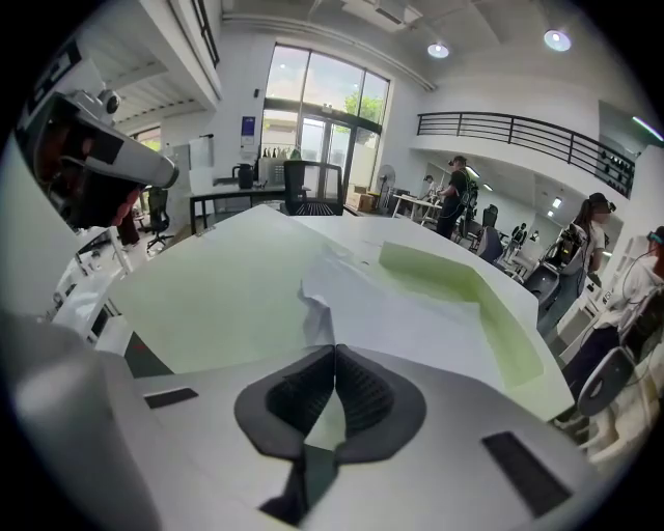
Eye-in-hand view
Q: How far from the camera would you say the spot at column 328, row 136 is, in meters? Answer in JSON.
A: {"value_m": 4.21}
Q: How far from the camera would you say the spot at column 359, row 162 is, in meters? Answer in JSON.
A: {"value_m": 5.06}
Q: How far from the camera would you say the spot at column 399, row 152 is, in meters? Answer in JSON.
A: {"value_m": 4.98}
Q: How far from the camera would you say the spot at column 292, row 185 is, in meters? Answer in JSON.
A: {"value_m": 1.20}
Q: How far from the camera would you say the spot at column 250, row 192 is, in meters? Answer in JSON.
A: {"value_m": 1.27}
Q: How far from the camera would you say the spot at column 394, row 194 is, in meters? Answer in JSON.
A: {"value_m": 5.36}
